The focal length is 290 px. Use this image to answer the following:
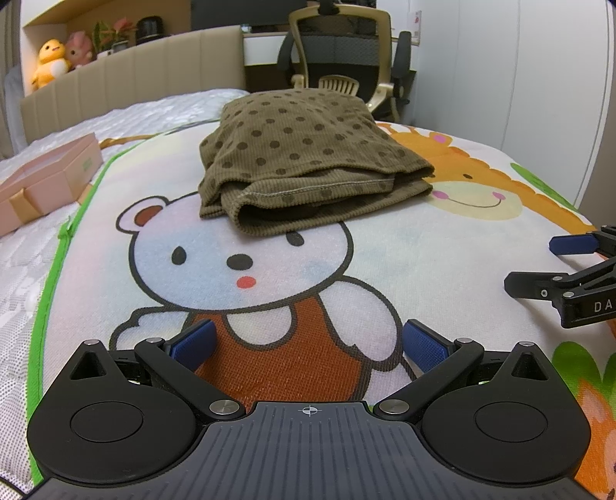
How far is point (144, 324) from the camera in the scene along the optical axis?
0.477 ft

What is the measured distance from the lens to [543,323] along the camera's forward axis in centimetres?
14.8

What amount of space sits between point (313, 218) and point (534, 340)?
19.1cm

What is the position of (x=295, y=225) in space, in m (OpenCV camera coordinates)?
(-0.011, -0.022, 0.223)

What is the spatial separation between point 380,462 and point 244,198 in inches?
7.25

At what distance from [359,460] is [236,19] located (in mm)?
1801

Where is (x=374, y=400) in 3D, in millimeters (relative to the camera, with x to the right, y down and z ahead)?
(31, 70, 120)

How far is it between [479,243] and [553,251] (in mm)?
97

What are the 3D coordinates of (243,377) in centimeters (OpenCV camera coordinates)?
(-3.2, 6.1, 12.8)

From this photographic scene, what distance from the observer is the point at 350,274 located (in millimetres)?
188

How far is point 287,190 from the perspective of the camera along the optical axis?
0.723ft

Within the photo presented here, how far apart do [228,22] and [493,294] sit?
1754mm

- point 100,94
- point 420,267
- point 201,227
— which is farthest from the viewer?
point 100,94

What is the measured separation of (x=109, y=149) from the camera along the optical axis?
1.531 feet

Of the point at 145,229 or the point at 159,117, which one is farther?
the point at 159,117

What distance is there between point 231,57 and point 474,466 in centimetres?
144.8

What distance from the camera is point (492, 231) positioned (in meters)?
0.234

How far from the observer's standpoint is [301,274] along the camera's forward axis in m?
0.186

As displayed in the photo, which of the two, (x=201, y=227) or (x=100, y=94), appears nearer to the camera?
(x=201, y=227)

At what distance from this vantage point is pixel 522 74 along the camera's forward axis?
578 millimetres

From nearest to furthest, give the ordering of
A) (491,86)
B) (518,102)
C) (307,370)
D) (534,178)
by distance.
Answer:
(307,370), (534,178), (518,102), (491,86)

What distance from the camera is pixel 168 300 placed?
6.32 inches

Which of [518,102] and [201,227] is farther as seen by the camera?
[518,102]
